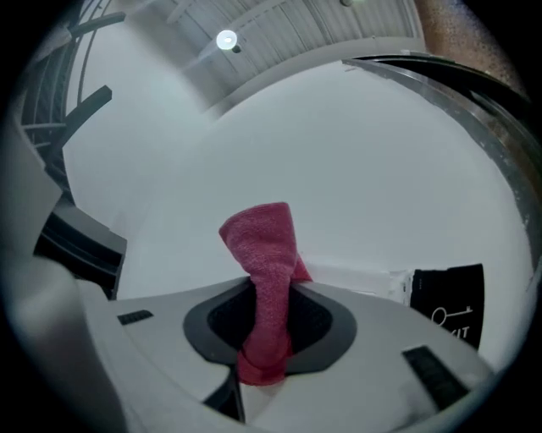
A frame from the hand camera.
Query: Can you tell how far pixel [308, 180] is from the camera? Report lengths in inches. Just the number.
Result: 6.9
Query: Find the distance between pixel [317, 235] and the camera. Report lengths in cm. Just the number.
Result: 12.9
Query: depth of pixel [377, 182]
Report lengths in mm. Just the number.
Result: 121
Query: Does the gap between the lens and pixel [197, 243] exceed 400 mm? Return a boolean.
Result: false
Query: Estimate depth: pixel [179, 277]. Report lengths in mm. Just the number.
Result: 204
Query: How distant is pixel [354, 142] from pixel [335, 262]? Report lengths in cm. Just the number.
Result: 18.4
